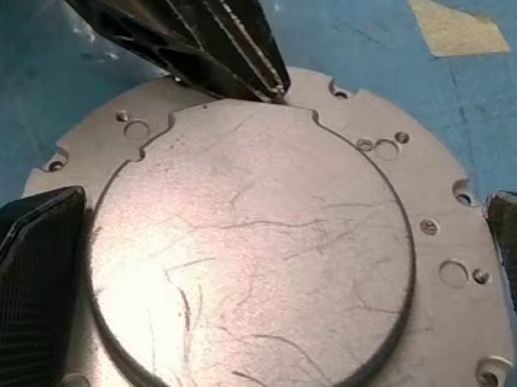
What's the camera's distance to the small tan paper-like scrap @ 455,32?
18.0 centimeters.
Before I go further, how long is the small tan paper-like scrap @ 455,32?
2.9 centimeters.
